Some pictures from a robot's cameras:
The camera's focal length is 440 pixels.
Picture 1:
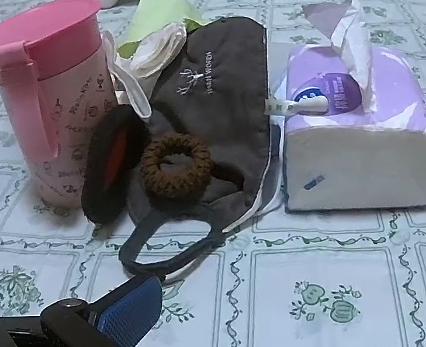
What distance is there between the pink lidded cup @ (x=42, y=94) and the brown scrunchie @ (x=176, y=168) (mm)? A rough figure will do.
Approx. 104mm.
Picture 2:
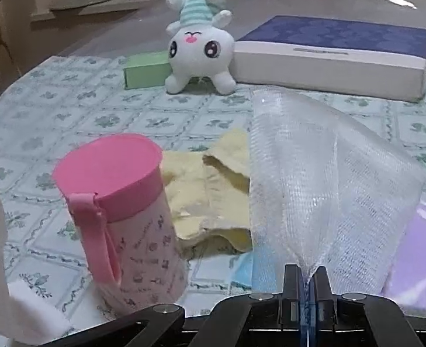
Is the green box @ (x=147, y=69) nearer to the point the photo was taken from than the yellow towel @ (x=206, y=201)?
Nope.
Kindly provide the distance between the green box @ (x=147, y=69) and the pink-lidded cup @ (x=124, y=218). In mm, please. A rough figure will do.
Approx. 539mm.
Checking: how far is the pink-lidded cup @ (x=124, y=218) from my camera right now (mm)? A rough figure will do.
Approx. 329mm.
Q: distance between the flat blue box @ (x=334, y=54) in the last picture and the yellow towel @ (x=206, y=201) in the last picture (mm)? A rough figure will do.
Approx. 373mm.
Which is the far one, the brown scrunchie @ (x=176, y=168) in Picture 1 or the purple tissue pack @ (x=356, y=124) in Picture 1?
The brown scrunchie.
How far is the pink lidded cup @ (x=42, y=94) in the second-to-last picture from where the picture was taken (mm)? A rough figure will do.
Approx. 266mm.
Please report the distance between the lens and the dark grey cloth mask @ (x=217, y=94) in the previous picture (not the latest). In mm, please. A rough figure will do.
Approx. 312mm.
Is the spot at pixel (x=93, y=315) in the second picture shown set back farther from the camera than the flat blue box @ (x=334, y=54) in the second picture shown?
Nope.
